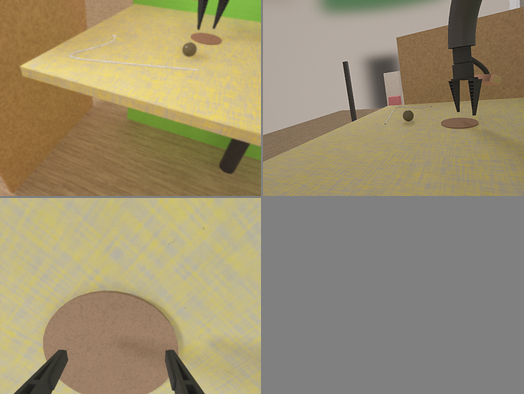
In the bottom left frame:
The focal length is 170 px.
the coaster @ (111, 343) depth:
12.3 centimeters
the surface at (133, 221) depth:
9.5 centimeters
farthest of the surface at (151, 363) and the surface at (255, 243):
The surface at (151, 363)
deeper of the surface at (169, 212) and the surface at (250, 381):
The surface at (250, 381)
the surface at (209, 317) camera range:
11.8 centimeters
viewer distance to the surface at (249, 237):
9.7 centimeters
spatial distance the surface at (250, 381) to the coaster @ (111, 343):
12.2 centimeters
